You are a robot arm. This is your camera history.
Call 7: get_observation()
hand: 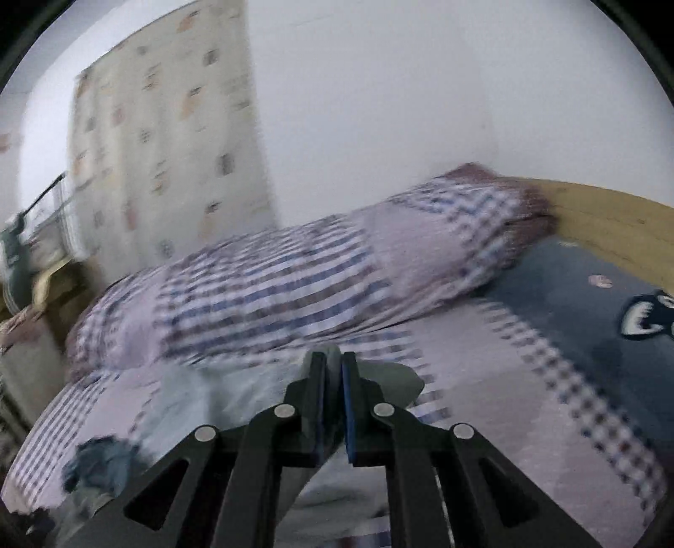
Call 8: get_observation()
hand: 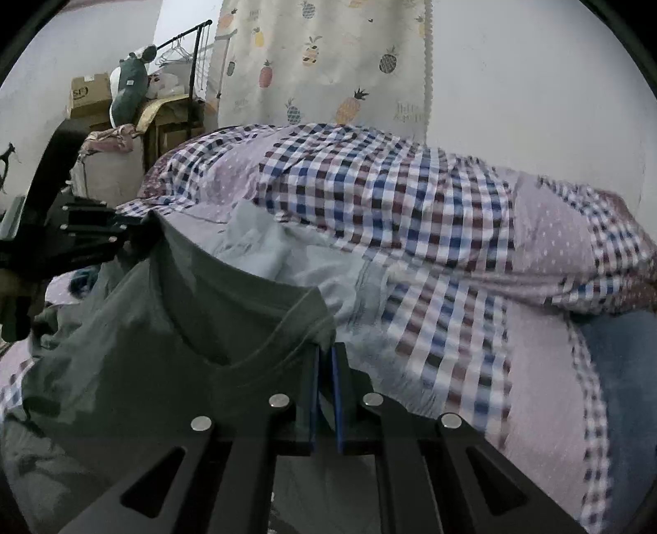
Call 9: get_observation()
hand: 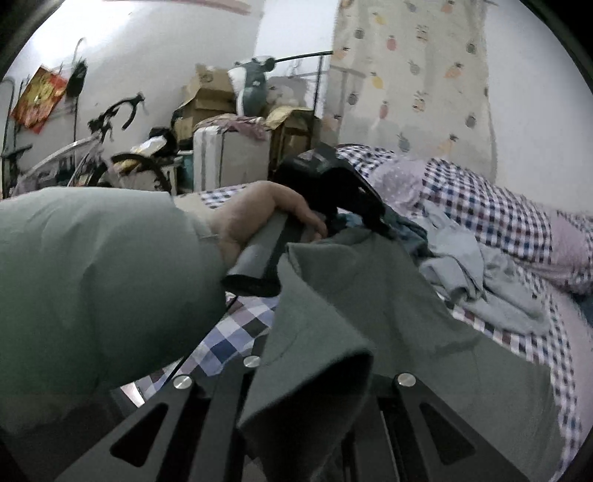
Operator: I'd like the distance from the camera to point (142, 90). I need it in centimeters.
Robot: 103.5
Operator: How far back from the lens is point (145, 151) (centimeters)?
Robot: 108.0
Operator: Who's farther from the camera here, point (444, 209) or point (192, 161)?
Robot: point (192, 161)
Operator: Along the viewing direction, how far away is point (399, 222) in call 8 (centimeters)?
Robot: 54.1
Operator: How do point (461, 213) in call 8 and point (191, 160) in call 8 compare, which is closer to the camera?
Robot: point (461, 213) in call 8
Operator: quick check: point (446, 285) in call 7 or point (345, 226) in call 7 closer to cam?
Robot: point (446, 285) in call 7
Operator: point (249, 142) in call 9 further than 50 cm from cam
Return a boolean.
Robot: true
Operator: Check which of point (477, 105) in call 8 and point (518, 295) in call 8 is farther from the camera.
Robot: point (477, 105) in call 8
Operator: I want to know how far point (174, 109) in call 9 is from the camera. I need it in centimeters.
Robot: 128.8
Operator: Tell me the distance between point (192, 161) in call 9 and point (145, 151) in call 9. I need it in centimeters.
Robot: 33.1
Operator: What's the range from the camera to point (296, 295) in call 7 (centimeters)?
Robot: 63.6
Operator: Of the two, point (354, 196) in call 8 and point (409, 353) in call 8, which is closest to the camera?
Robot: point (409, 353) in call 8
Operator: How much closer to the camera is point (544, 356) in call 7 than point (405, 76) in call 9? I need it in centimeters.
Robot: 51.1
